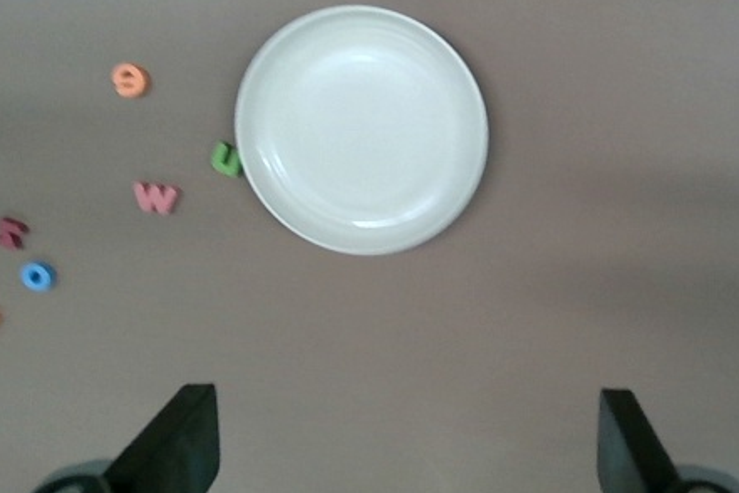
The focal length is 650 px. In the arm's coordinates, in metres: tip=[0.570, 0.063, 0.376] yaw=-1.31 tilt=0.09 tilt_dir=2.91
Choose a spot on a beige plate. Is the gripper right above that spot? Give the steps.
Beige plate: at (362, 129)
Going straight down, the gripper lands at: (459, 149)
Offset right in the picture ≈ -0.079 m
Offset up in the picture ≈ 0.016 m
Picture right, in the arm's axes = (cos(yaw), sin(yaw)) = (cos(-1.31), sin(-1.31)) = (0.258, -0.966)
Picture up, in the arm's axes = (-sin(yaw), cos(yaw)) = (0.966, 0.258)
Move = offset right * picture right + offset up * picture up = -0.079 * (0.258, -0.966) + 0.016 * (0.966, 0.258) = (-0.005, 0.080) m
Goal = tip + move = (0.570, 0.063) + (-0.005, 0.080) = (0.565, 0.143) m
Distance to move = sqrt((-0.005)^2 + 0.080^2) = 0.080 m
Lined up (within 0.02 m)? 0.080 >= 0.02, so no
